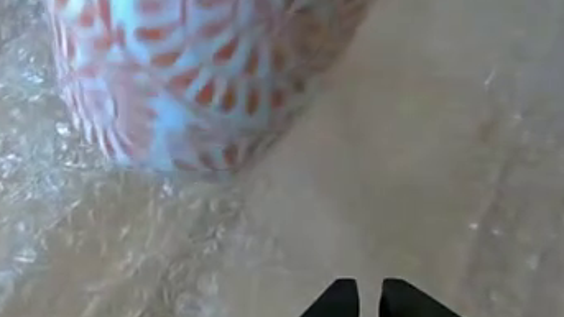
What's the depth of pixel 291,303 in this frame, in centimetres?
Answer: 19.2 centimetres.
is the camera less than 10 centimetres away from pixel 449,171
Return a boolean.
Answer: False
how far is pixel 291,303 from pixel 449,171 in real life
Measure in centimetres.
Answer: 8.9 centimetres.
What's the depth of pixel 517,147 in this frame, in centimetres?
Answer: 23.4 centimetres.
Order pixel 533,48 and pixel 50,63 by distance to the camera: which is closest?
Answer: Pixel 50,63.
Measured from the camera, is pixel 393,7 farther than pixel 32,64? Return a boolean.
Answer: True
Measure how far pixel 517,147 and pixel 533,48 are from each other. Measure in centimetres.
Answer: 5.6 centimetres.
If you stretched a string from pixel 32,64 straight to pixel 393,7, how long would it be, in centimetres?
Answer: 15.6 centimetres.
